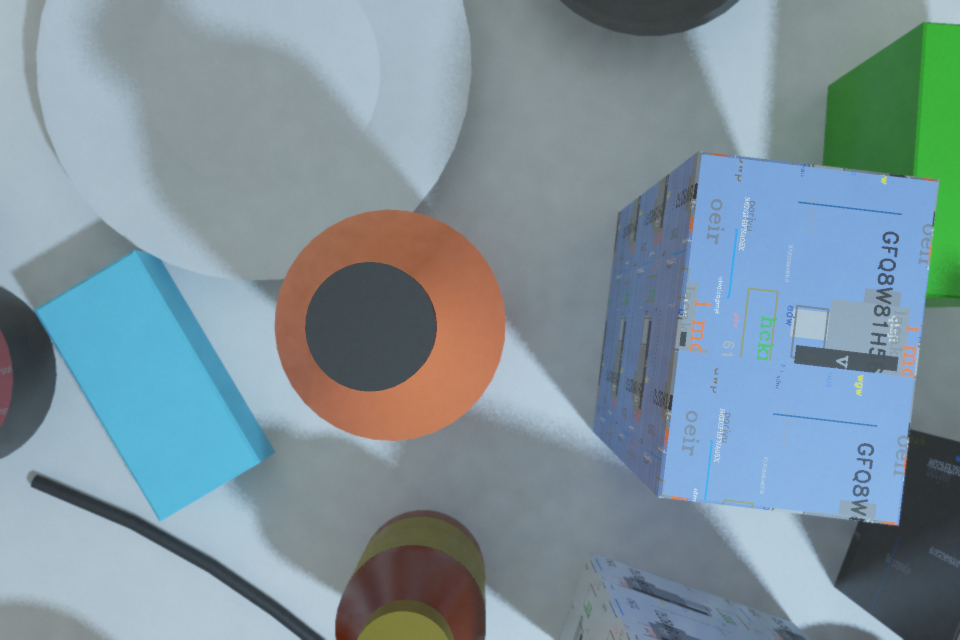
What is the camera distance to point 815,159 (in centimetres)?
42.3

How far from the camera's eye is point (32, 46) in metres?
0.42

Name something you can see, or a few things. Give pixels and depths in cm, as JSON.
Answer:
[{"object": "bottle", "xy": [390, 325], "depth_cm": 24.4}]

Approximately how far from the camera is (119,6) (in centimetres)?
41.3

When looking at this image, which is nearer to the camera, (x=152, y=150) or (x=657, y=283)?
(x=657, y=283)

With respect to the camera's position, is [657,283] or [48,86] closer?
[657,283]

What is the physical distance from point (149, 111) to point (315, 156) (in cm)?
6.8

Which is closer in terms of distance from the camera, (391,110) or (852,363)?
(852,363)

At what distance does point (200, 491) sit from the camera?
39.2 centimetres

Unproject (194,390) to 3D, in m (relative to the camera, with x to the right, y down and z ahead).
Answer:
(-0.106, 0.026, 0.392)

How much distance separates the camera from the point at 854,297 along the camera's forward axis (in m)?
0.27

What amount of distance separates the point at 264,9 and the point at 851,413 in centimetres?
27.7

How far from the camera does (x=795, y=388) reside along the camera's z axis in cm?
26.7

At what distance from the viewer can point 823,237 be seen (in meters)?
0.27

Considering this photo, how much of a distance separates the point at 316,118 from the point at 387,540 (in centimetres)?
16.8

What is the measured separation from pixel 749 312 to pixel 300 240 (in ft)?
0.66

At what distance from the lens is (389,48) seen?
417 millimetres

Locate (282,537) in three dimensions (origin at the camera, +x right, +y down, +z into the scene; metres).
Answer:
(-0.079, 0.087, 0.423)
